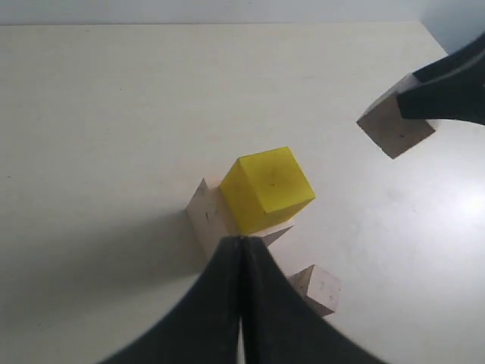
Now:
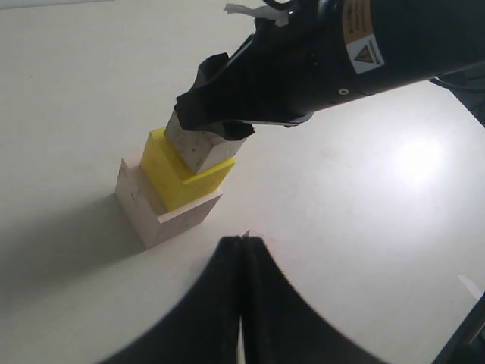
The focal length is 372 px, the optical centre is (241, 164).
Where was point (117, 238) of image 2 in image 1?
[185, 255]
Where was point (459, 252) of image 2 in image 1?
out of view
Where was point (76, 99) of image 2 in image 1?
[158, 117]
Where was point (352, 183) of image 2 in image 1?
[418, 230]
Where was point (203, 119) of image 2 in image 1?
moved
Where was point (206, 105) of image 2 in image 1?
moved
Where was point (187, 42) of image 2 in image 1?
[262, 71]
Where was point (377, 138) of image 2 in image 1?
[444, 185]
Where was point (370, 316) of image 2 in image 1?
out of view
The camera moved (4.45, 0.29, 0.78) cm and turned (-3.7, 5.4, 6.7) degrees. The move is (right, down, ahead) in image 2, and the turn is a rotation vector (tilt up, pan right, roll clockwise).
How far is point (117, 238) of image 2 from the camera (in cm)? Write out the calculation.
Same point in image 1: (185, 255)
Lens distortion: small
Corrected for the turn = (185, 255) rotated by (3.7, -5.4, -6.7) degrees = (159, 239)
Shift in x = 159 - 117 = 42 px
Pixels from centre = 159 - 241 = -82 px
Depth = (focal length · move right - pixels from centre · move ahead) / shift = (372 · 4.45 - (-82) · 0.78) / 42 = (1655.4 - (-63.96)) / 42 = 1719.36 / 42 = 40.9 cm
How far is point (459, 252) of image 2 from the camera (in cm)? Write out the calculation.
Same point in image 1: out of view, so can't triangulate
Estimated depth ≈ 60.3 cm
